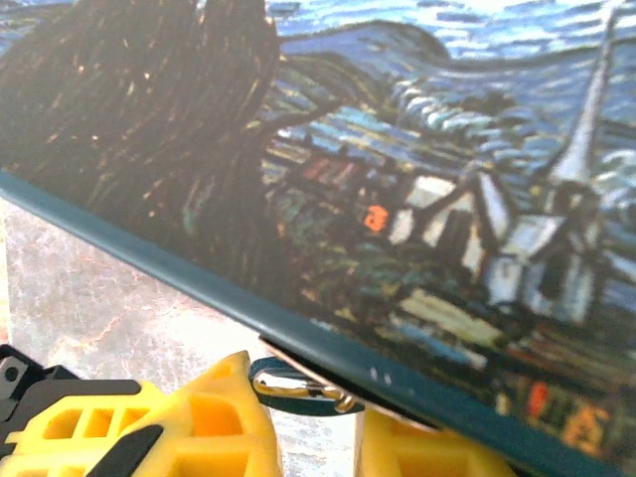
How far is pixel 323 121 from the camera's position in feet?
0.227

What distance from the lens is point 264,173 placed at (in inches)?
2.73

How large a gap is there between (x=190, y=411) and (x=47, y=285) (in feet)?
1.452

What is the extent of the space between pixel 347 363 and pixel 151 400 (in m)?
0.107

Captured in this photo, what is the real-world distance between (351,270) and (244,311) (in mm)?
19

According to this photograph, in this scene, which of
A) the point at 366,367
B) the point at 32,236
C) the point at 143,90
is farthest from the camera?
the point at 32,236

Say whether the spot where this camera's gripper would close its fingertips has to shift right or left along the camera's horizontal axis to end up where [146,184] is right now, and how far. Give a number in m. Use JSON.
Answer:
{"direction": "left", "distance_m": 0.034}

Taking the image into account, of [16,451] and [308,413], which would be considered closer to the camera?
[308,413]

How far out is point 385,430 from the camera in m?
0.061

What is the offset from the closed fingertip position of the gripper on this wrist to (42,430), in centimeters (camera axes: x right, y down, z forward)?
(-9.0, 2.8, 3.1)

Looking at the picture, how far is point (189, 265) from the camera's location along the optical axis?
0.067 m

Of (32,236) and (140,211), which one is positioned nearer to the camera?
(140,211)

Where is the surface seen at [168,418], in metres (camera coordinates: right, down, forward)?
(-0.026, 0.031, 0.065)

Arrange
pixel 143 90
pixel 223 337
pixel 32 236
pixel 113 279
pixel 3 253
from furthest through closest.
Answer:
pixel 3 253 > pixel 32 236 > pixel 113 279 > pixel 223 337 > pixel 143 90

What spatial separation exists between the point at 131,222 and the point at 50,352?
455mm

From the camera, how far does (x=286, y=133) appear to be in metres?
0.071

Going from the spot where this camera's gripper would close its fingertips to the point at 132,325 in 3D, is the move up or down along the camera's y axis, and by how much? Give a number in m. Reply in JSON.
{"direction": "down", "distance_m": 0.042}

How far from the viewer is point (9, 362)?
15.7cm

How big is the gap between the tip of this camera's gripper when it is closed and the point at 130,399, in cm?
8.2

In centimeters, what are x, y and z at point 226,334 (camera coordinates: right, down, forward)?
(-6.6, 6.8, 26.7)

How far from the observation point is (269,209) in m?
0.067

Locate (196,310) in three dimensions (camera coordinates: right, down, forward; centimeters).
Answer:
(-9.2, 5.5, 28.2)

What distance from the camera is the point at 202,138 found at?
0.246ft

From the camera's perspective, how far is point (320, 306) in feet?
0.198

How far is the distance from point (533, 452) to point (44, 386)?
0.155m

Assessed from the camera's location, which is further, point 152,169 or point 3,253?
point 3,253

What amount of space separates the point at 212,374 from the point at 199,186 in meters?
0.039
